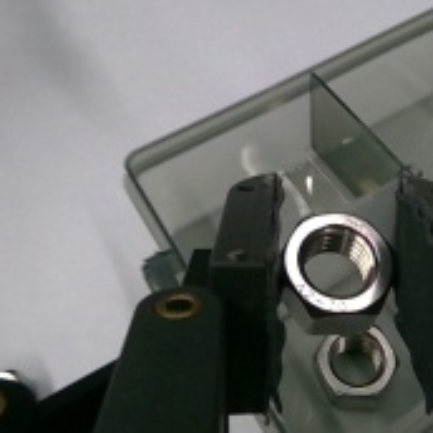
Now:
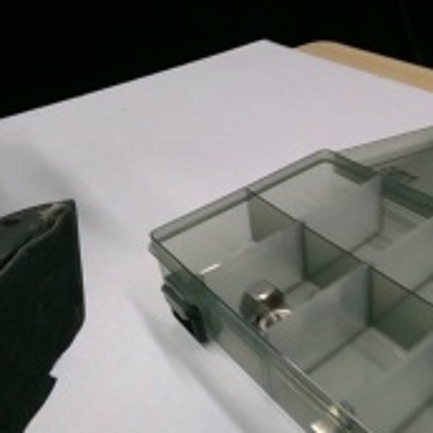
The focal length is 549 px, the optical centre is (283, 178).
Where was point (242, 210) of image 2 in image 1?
[300, 106]
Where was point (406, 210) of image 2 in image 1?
out of view
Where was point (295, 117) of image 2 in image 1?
out of view
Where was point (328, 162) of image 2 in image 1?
out of view
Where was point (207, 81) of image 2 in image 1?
out of view
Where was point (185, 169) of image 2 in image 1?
out of view
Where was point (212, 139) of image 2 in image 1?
out of view
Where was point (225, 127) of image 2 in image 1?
out of view
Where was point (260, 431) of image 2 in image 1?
out of view
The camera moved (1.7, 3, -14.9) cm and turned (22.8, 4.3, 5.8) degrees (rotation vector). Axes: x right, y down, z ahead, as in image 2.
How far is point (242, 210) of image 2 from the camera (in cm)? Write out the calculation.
Same point in image 1: (300, 106)
Lens distortion: small
With the camera's turn undone = (300, 106) rotated by (-22.8, -4.3, -5.8) degrees = (262, 329)
Parallax in y = 329 - 210 = 119 px
Pixels from centre = 329 - 178 = 151 px
Depth = (focal length · move down - pixels from centre · move ahead) / parallax = (549 · 3 - 151 · (-14.9)) / 119 = (1647 - (-2249.9)) / 119 = 3896.9 / 119 = 32.7 cm
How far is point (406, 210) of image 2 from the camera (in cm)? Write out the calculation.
Same point in image 1: out of view, so can't triangulate
Estimated depth ≈ 32.2 cm
